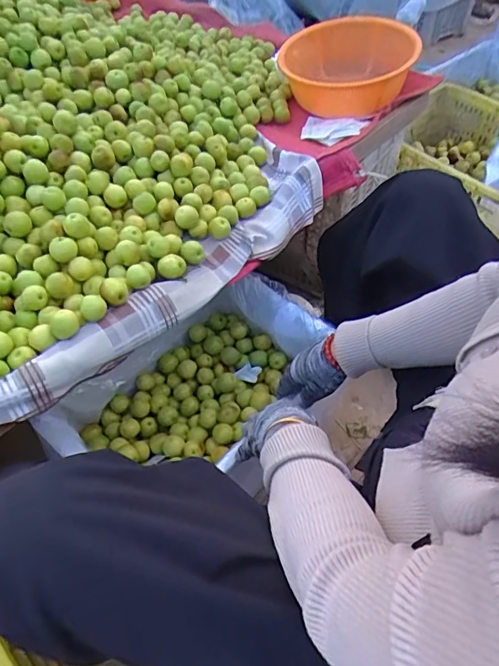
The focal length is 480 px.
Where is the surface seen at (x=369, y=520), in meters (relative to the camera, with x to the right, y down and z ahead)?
(0.090, 0.139, 0.353)

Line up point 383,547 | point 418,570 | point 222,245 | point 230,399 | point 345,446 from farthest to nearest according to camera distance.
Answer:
point 345,446 → point 230,399 → point 222,245 → point 383,547 → point 418,570

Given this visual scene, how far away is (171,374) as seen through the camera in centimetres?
85.0

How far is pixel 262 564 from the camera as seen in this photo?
364 mm

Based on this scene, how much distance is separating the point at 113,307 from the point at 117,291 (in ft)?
0.071

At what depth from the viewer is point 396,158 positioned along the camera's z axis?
1081 millimetres

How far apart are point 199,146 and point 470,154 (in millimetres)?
809

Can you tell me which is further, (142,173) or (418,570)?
(142,173)

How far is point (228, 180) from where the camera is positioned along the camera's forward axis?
78.5cm

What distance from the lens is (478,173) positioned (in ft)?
3.993

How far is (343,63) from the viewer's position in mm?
1001

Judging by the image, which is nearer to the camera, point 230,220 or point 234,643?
point 234,643

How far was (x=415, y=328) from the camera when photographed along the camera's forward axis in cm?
51.2

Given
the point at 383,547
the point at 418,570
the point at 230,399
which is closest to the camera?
the point at 418,570

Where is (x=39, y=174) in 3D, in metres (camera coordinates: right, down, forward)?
(-0.322, -0.243, 0.727)

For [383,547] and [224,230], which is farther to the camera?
[224,230]

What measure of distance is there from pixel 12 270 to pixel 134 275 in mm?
175

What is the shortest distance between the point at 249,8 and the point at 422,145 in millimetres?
616

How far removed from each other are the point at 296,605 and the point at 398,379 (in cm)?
32.6

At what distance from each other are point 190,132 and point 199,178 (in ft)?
0.385

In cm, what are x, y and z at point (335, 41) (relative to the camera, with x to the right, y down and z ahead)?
(18.2, -61.3, 100.0)

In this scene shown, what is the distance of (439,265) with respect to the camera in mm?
571

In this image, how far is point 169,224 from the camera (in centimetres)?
70.9
